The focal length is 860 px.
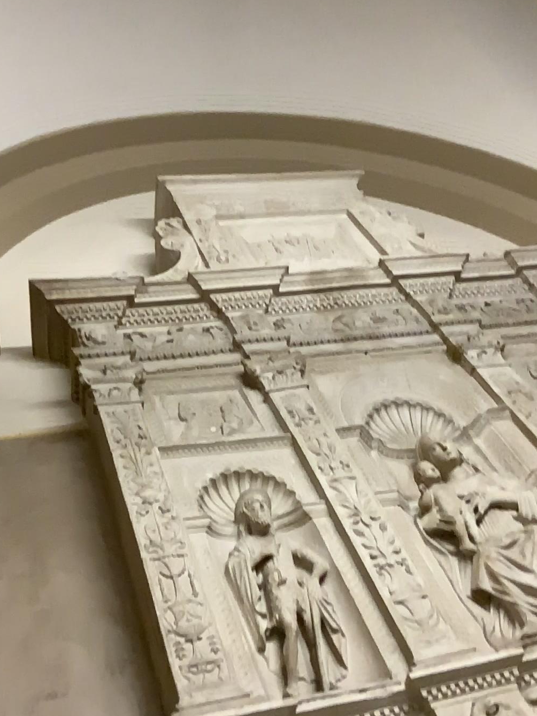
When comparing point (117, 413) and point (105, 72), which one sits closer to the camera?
point (117, 413)

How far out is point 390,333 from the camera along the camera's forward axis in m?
3.26

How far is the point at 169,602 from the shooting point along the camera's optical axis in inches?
80.7

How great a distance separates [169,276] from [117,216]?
91cm

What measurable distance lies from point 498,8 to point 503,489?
2900 millimetres

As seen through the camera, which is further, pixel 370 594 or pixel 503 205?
pixel 503 205

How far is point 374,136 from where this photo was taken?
4.69 m

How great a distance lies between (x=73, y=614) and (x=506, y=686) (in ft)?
3.59

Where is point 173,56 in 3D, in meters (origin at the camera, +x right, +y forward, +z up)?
(-0.49, 4.43, 1.55)

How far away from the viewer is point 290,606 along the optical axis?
2.16 m

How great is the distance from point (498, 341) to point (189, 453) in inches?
54.3

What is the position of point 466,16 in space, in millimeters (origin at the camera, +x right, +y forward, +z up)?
(1021, 4491, 1761)

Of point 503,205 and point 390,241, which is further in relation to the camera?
point 503,205

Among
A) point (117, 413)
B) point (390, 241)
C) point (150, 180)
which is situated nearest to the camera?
point (117, 413)

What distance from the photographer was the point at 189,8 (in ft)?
14.4

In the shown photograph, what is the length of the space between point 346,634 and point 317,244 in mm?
2000

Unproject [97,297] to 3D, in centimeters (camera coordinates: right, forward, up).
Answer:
(-63, 316, 22)

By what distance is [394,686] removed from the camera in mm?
1968

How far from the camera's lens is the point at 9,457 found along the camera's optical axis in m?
2.70

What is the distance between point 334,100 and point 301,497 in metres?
2.82

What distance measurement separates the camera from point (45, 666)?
6.84ft

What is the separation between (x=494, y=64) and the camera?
14.7 feet

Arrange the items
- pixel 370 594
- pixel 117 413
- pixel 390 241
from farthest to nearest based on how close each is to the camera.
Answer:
pixel 390 241 > pixel 117 413 > pixel 370 594
